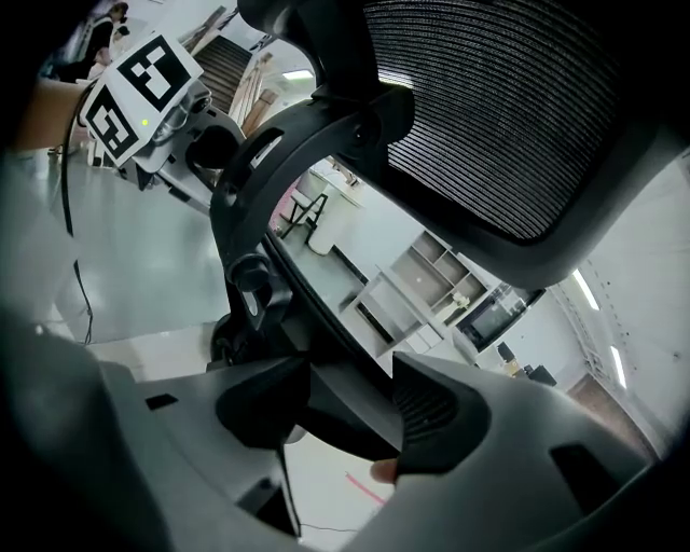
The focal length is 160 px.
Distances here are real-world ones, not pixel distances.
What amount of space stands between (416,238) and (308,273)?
1.185 m

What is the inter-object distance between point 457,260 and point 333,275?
1.351 m

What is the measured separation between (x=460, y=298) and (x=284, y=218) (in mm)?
2285

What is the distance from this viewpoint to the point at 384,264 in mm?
1719

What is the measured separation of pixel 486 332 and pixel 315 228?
192.60 inches

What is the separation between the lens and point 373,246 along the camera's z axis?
1964 mm

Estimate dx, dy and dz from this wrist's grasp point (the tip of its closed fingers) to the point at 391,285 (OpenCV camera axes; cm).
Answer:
(40.2, 4.1, 132.5)

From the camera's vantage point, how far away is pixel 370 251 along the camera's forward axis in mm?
1995

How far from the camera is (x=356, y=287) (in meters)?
2.021

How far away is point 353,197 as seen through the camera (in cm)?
177.6

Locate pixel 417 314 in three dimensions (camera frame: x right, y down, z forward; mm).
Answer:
(608, 345, 1334)

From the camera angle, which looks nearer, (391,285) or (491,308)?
(391,285)

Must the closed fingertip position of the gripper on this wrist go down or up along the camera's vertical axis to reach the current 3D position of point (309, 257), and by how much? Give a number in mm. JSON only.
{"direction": "up", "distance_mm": 253}

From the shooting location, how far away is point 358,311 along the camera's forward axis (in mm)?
2093

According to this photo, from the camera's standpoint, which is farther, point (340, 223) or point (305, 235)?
point (305, 235)

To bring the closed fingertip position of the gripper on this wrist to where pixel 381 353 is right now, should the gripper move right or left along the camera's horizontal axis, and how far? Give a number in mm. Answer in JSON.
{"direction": "right", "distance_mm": 370}

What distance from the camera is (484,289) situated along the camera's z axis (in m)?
1.331

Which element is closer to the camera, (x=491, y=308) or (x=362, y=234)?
(x=362, y=234)

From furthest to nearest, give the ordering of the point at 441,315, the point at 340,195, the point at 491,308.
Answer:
the point at 491,308 → the point at 340,195 → the point at 441,315

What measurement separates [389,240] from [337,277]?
29.36 inches

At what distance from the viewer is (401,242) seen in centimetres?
177.9

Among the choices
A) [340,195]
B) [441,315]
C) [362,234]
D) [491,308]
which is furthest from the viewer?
[491,308]

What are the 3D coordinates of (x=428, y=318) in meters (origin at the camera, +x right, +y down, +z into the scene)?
(0.710, 0.387, 1.326)

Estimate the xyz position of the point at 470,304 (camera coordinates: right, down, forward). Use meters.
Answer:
(1.242, 0.303, 1.411)

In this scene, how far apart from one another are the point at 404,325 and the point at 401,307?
0.667 ft

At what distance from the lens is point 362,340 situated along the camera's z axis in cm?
172.3

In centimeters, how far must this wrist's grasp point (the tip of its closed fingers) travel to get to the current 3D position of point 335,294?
163.8
